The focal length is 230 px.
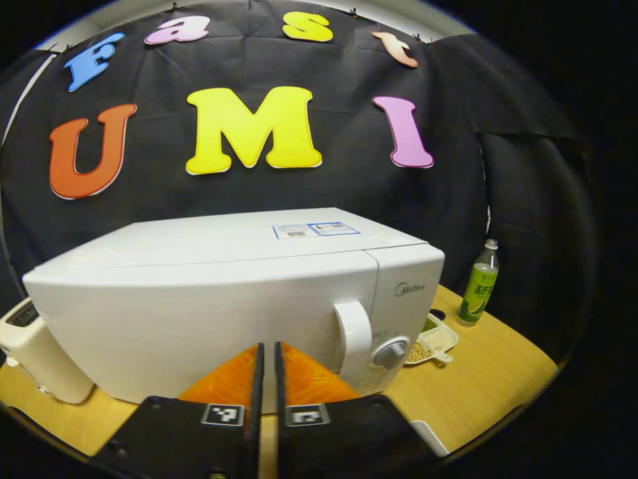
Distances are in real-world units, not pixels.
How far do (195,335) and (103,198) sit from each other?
0.53 meters

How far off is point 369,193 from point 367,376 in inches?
20.77

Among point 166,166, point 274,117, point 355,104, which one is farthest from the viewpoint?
point 355,104

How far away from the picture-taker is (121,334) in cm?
10.8

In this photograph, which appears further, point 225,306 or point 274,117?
point 274,117

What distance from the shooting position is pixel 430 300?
18.6cm

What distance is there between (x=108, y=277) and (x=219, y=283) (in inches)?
3.33

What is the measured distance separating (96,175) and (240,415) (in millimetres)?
641

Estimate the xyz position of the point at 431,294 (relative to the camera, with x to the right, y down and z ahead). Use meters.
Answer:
(0.104, 0.053, 0.182)

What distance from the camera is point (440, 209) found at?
678 mm

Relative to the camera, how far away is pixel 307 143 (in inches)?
21.66

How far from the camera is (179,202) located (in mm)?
458

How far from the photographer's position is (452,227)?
695 millimetres

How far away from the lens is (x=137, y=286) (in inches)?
4.17

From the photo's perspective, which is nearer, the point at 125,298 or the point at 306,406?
the point at 306,406

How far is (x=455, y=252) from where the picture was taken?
2.286 feet

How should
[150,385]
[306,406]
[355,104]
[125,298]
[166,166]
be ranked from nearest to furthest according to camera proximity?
[306,406] → [125,298] → [150,385] → [166,166] → [355,104]

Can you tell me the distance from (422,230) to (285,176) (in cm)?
46.2

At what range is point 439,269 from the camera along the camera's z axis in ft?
0.57

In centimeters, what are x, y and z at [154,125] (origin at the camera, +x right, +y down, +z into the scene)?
(-38.6, -33.6, 38.7)

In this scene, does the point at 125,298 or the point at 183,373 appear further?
the point at 183,373

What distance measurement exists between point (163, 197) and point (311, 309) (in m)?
0.49

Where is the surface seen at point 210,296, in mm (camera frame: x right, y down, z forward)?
(-65, 40, 123)
